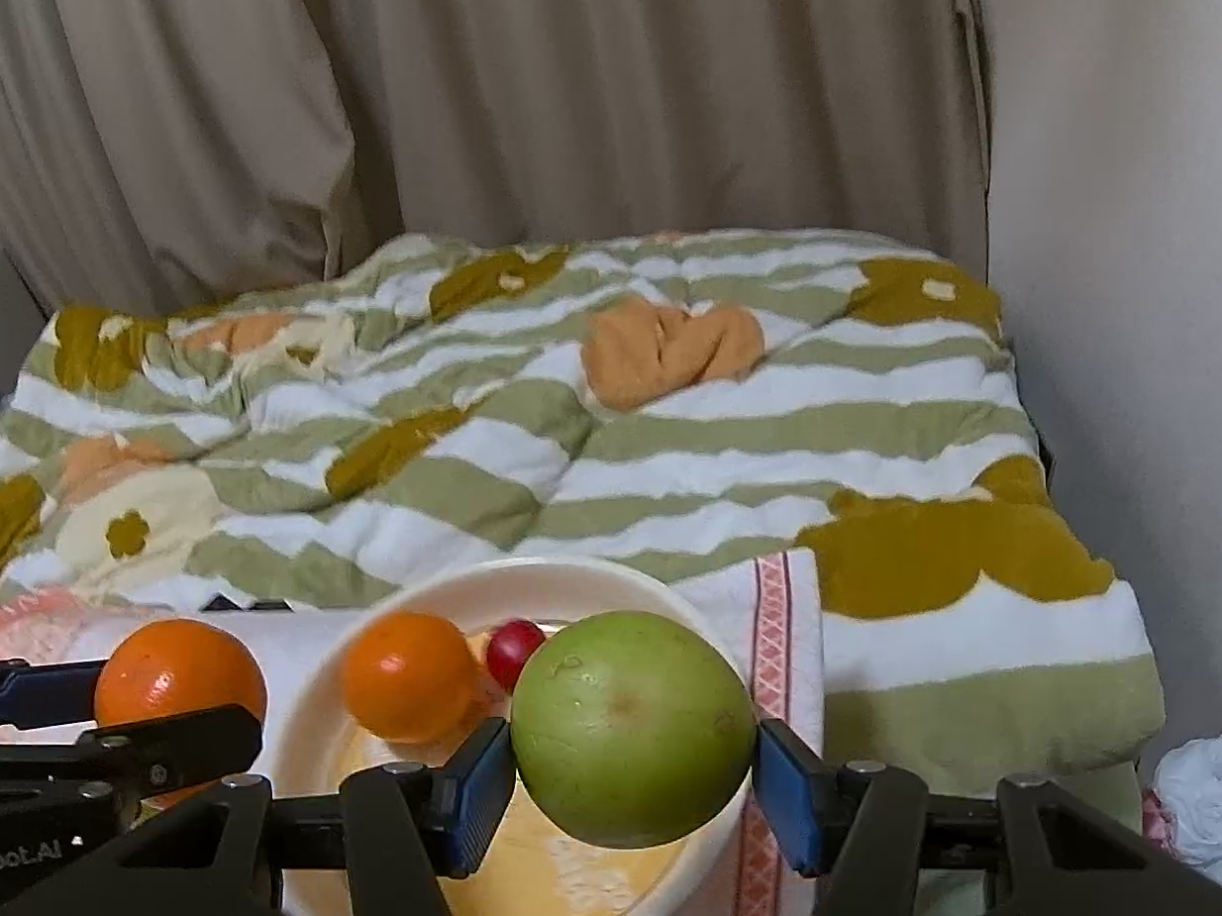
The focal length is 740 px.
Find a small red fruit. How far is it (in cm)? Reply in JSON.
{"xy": [499, 657], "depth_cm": 31.5}
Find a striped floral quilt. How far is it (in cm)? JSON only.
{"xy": [675, 406], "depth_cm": 82.2}
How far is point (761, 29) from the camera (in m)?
1.011
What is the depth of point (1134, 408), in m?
0.690
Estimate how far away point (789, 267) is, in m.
1.002
